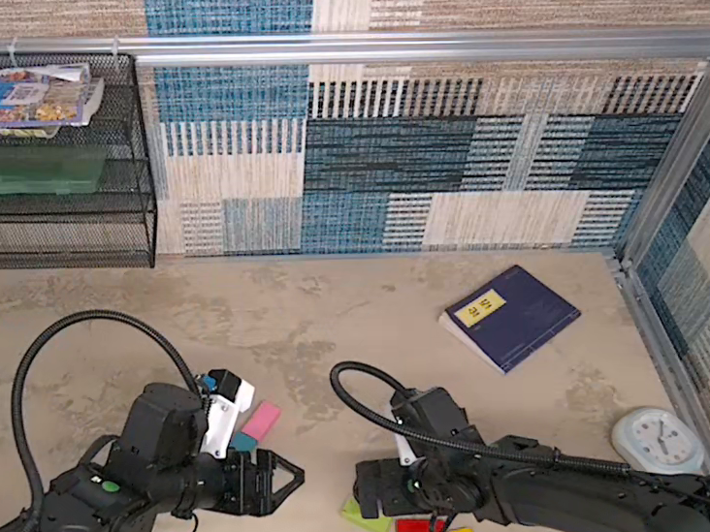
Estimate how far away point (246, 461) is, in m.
0.74
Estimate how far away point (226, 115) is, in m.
1.07
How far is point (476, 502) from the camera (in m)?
0.69
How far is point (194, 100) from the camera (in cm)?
104.5
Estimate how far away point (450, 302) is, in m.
1.17
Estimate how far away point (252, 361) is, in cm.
110.5
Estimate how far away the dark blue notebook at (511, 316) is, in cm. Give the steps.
True span ≈ 13.2 cm
Edges: (484, 283), (538, 349)
Span in the image = sqrt((538 - 484)^2 + (349 - 283)^2) = 85 px
Focal length ≈ 740 px
Distance from the camera = focal length * true span / span in the image = 740 * 13.2 / 85 = 114.9 cm
